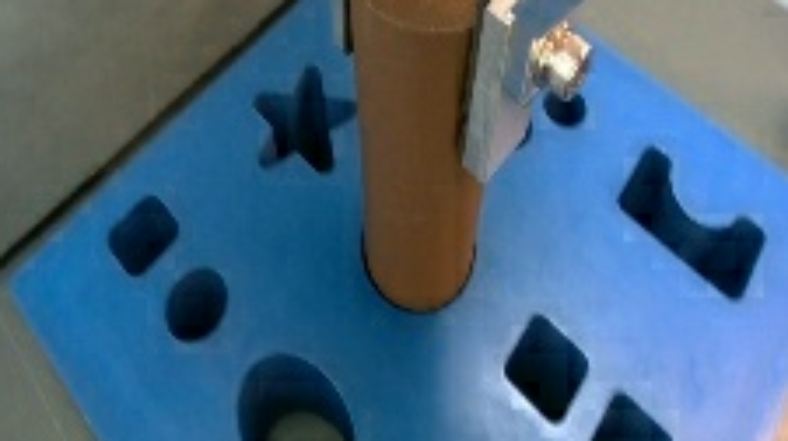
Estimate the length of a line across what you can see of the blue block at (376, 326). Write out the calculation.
Physical span ≈ 27.2 cm
Edges: (29, 263), (783, 401)
Apparent span = √((783 − 29)² + (401 − 263)²) = 767 px
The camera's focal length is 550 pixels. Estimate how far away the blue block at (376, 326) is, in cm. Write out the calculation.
Depth = focal length × physical span ÷ apparent span = 550 × 27.2 ÷ 767 = 19.5 cm
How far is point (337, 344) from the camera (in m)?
0.19
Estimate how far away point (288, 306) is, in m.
0.20
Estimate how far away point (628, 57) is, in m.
0.32
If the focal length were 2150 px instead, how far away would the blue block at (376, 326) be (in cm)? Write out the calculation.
Depth = focal length × physical span ÷ apparent span = 2150 × 27.2 ÷ 767 = 76.2 cm
